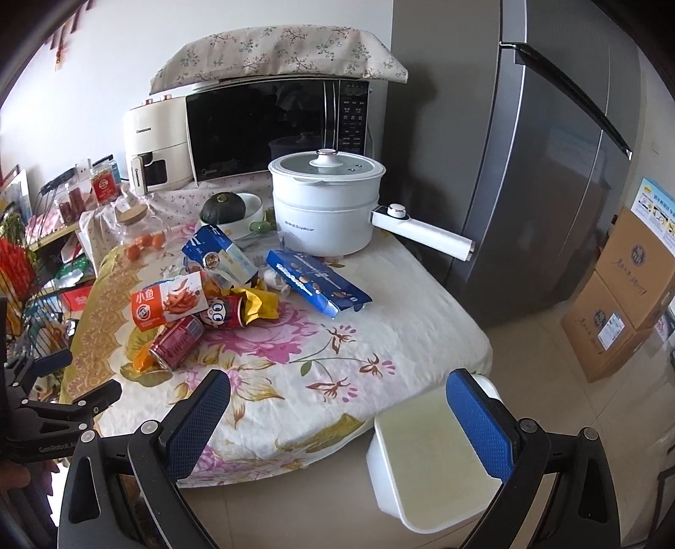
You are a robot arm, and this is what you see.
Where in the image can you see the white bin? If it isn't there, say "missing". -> (x=425, y=468)
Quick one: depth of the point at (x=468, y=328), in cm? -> 40.5
